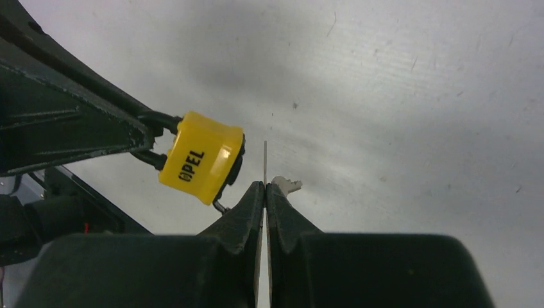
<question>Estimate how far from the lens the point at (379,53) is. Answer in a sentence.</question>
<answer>I'd say 20.5 centimetres.</answer>
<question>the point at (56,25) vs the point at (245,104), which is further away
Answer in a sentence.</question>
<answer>The point at (56,25) is the more distant one.</answer>
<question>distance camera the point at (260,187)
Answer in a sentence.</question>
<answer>I'd say 13.3 centimetres.</answer>
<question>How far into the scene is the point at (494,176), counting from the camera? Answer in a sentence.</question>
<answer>The depth is 18.3 centimetres.</answer>
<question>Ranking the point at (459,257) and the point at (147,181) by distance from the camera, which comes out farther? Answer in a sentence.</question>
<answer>That would be the point at (147,181).</answer>
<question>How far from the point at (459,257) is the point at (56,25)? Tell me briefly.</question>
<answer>53.5 centimetres</answer>
